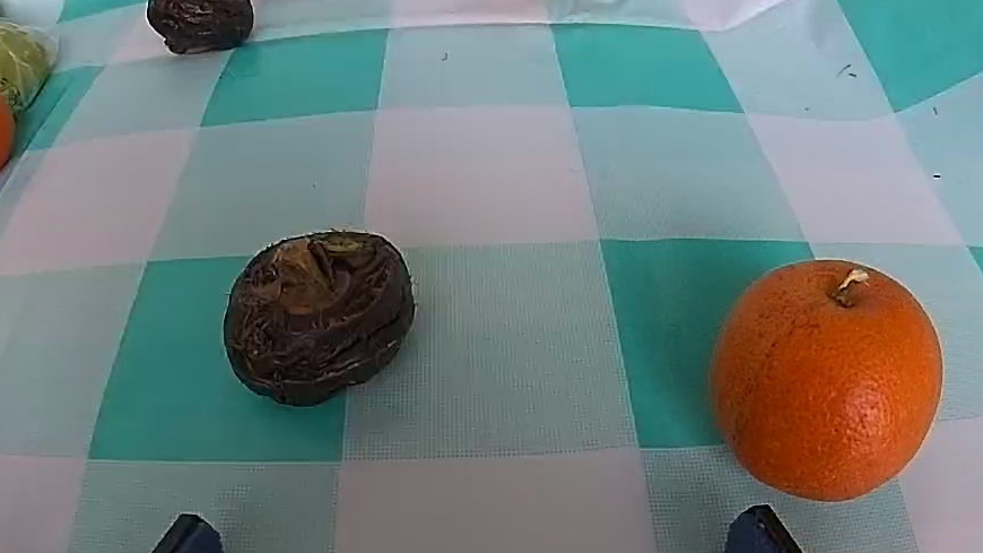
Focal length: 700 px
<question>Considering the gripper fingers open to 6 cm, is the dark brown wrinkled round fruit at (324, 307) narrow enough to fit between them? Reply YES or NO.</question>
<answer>YES.</answer>
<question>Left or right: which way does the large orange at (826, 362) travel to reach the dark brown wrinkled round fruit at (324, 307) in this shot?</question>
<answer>Left.</answer>
